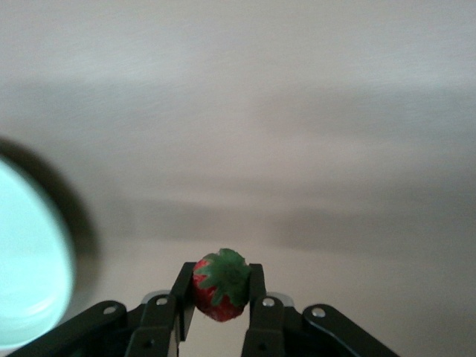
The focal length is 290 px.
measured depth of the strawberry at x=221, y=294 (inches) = 5.1
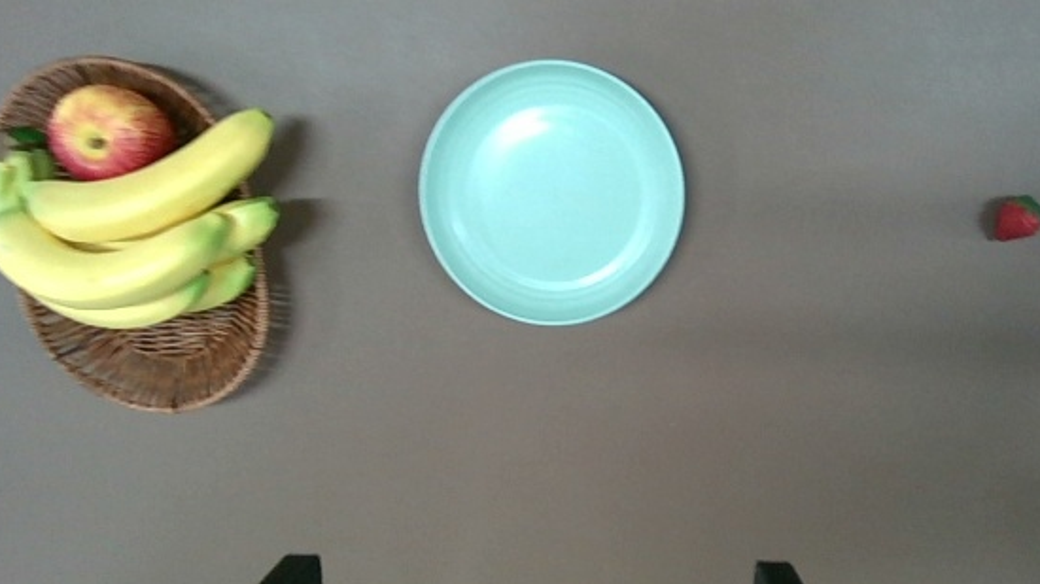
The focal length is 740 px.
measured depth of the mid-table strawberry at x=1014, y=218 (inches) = 21.3
